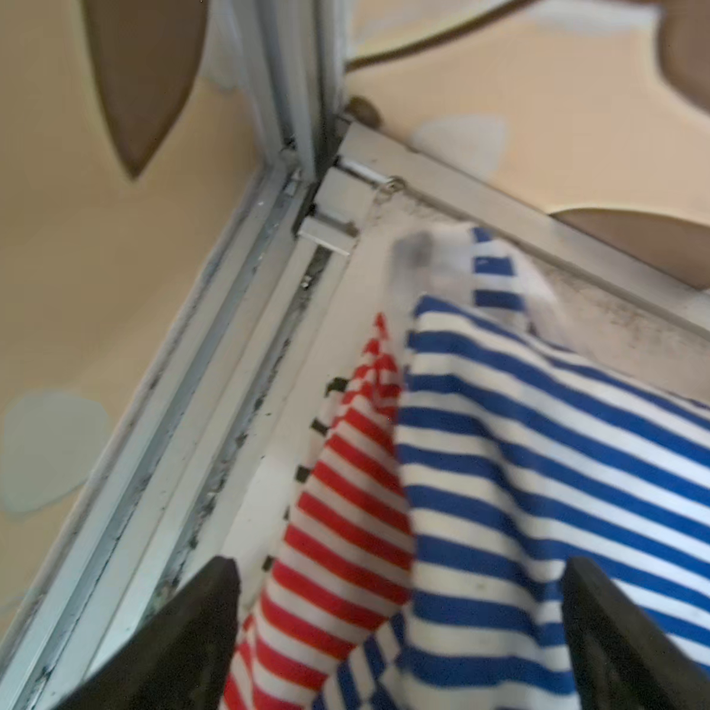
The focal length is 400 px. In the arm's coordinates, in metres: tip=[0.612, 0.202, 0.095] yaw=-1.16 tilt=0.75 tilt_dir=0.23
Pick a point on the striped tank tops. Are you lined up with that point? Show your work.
Striped tank tops: pixel (634, 491)
Spot straight below the gripper: (381, 558)
Gap right in the image ≈ 0.064 m
Gap up in the image ≈ 0.019 m
Image right, in the arm's axes = (cos(yaw), sin(yaw)) = (cos(-1.16), sin(-1.16)) = (0.399, -0.917)
Image up, in the arm's axes = (-sin(yaw), cos(yaw)) = (0.917, 0.399)
Move = gap right × image right + gap up × image up = 0.064 × (0.399, -0.917) + 0.019 × (0.917, 0.399) = (0.043, -0.051) m
New position = tip + move = (0.612, 0.202) + (0.043, -0.051) = (0.655, 0.151) m
Length of the move = √(0.043² + (-0.051)²) = 0.067 m
Lined up (within 0.02 m)? 0.067 ≥ 0.02, so no
